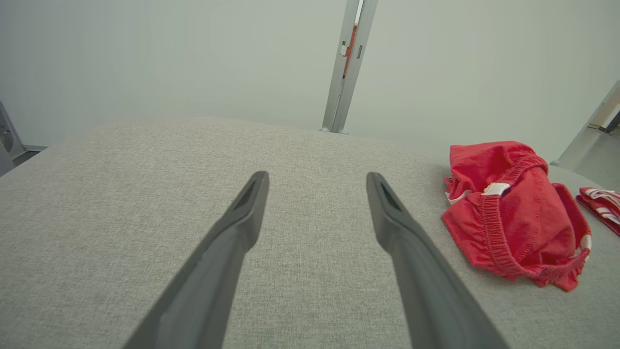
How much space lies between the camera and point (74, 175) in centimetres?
25.2

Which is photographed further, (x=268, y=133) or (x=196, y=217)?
(x=268, y=133)

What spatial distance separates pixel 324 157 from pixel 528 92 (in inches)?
33.98

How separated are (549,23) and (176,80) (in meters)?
1.103

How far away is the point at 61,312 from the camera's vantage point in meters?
0.148

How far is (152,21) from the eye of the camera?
58.4 cm

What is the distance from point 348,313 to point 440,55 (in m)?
0.760

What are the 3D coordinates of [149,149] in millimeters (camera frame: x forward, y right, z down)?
(310, -213, -23)

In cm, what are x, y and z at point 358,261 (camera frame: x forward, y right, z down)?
(21.4, 4.4, 8.6)

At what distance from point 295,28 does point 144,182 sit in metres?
0.550

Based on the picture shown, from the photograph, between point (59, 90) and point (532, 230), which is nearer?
point (532, 230)

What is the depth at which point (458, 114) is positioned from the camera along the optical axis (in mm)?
795

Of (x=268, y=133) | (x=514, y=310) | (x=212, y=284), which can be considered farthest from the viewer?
(x=268, y=133)

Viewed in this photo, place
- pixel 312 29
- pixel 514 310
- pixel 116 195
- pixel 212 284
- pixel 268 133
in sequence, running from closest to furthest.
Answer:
1. pixel 212 284
2. pixel 514 310
3. pixel 116 195
4. pixel 268 133
5. pixel 312 29

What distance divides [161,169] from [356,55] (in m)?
0.596

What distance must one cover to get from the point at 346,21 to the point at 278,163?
0.506 m

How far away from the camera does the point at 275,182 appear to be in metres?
0.285

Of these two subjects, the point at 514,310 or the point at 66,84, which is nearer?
the point at 514,310

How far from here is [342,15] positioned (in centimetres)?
61.4

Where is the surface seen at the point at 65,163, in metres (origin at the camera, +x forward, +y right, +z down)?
(0.271, -0.294, -0.005)

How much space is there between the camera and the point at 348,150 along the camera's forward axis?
0.390 meters

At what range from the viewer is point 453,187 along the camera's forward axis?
0.967ft

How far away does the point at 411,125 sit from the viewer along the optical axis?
806 mm
